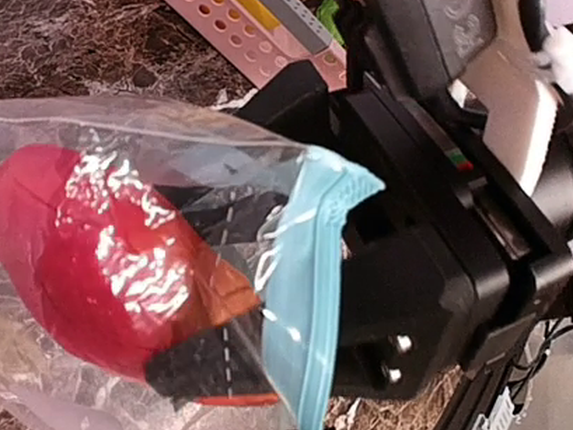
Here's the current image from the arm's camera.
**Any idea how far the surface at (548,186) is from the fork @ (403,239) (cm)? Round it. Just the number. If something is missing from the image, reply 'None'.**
None

**Point to an orange-red pepper-like food, then give the depth in cm. If something is missing from the image, reply 'None'.**
(87,262), 10 cm

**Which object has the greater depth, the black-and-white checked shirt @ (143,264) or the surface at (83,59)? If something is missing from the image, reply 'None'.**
None

